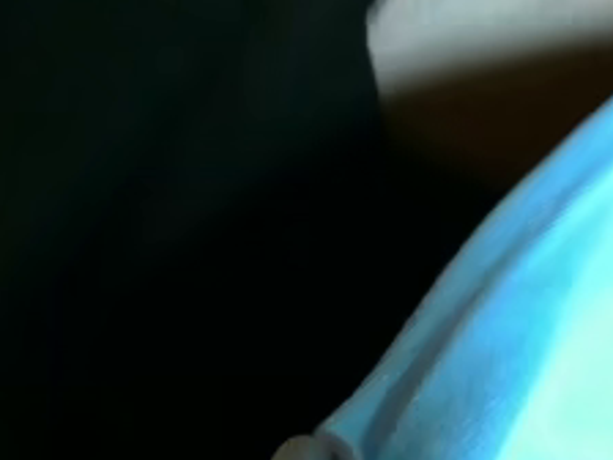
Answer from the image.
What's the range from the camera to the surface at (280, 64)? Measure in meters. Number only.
0.235
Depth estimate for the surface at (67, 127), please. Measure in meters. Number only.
0.239
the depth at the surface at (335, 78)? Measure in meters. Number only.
0.238
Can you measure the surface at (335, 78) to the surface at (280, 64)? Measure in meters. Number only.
0.015
